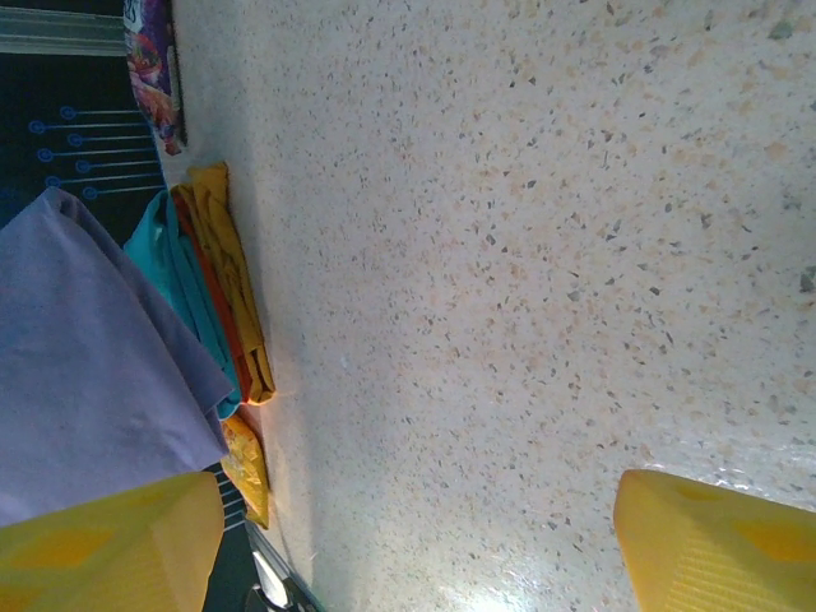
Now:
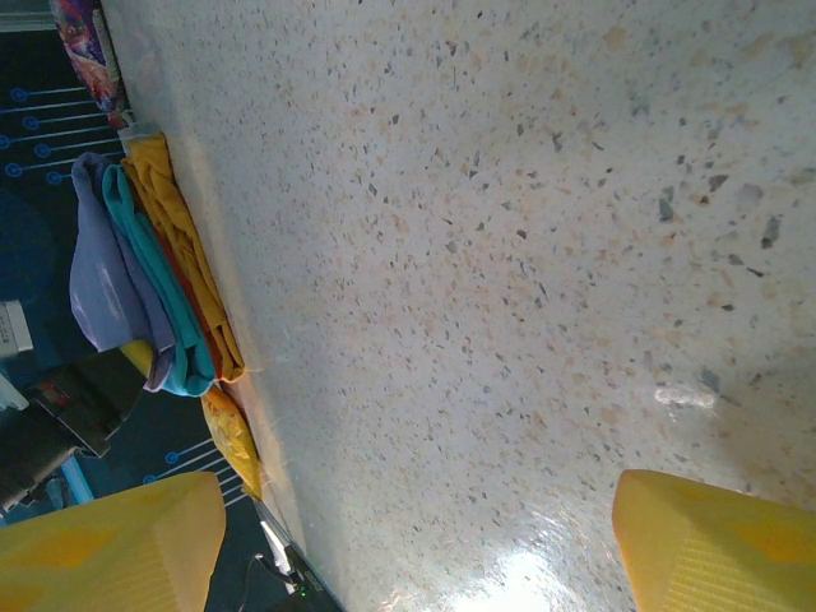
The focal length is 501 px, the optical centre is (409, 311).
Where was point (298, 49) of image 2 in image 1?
[428, 113]
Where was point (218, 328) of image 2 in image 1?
[253, 352]
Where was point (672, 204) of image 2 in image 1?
[813, 280]
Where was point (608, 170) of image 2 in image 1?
[754, 248]
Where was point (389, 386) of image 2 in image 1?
[470, 417]
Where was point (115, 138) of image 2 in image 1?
[155, 160]
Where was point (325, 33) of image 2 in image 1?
[464, 105]
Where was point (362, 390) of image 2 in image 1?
[434, 420]
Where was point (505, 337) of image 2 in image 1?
[620, 377]
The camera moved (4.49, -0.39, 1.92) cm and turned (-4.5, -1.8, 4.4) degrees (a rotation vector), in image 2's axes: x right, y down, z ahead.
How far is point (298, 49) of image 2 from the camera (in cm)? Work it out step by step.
Same point in image 1: (428, 113)
Lens distortion: small
Corrected for the turn = (428, 113) rotated by (4.5, 1.8, -4.4) degrees = (427, 64)
Parallax in x = 427 − 298 = 129 px
Pixels from centre = 427 − 409 = 18 px
Depth = (focal length × move right − pixels from centre × move ahead) / parallax = (501 × 4.49 − 18 × 1.92) / 129 = (2249.49 − 34.56) / 129 = 2214.93 / 129 = 17.2 cm
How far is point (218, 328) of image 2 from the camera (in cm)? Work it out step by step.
Same point in image 1: (253, 352)
Lens distortion: small
Corrected for the turn = (253, 352) rotated by (4.5, 1.8, -4.4) degrees = (273, 323)
Parallax in x = 273 − 218 = 55 px
Pixels from centre = 273 − 409 = -136 px
Depth = (focal length × move right − pixels from centre × move ahead) / parallax = (501 × 4.49 − (-136) × 1.92) / 55 = (2249.49 − (-261.12)) / 55 = 2510.61 / 55 = 45.6 cm
